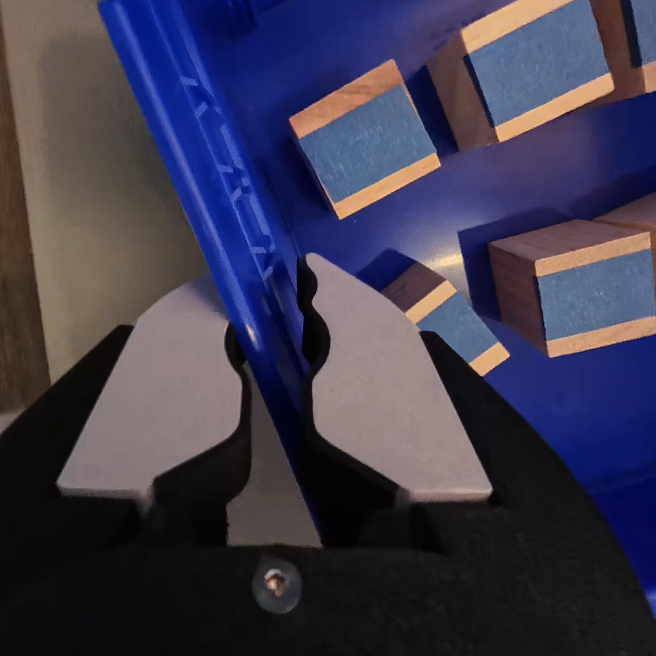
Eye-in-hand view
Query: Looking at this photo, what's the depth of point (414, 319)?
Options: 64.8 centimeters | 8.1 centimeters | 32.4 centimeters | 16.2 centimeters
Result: 16.2 centimeters
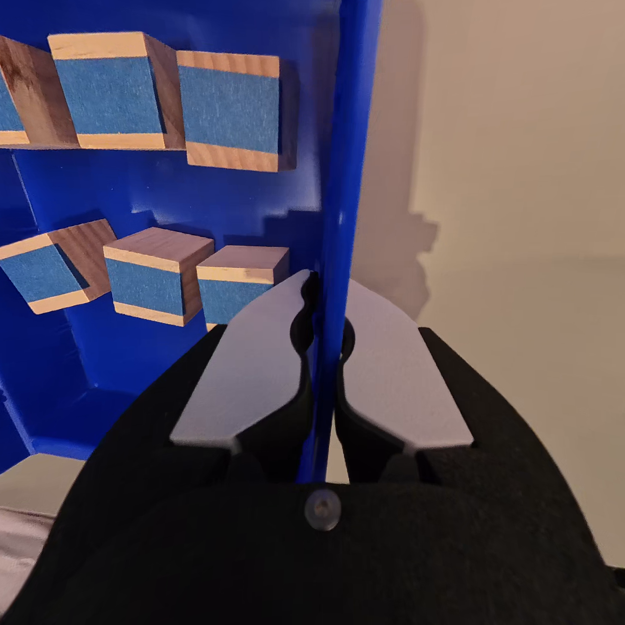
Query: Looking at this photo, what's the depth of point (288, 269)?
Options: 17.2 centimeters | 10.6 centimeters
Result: 17.2 centimeters
